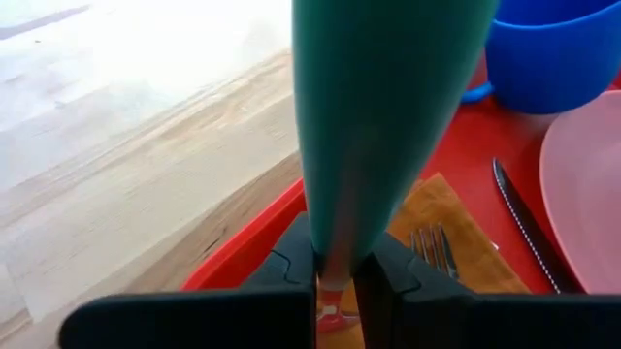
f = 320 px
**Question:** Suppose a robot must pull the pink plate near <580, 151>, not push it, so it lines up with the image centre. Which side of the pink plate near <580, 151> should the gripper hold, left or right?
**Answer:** left

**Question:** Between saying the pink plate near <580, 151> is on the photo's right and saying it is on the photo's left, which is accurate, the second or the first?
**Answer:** the first

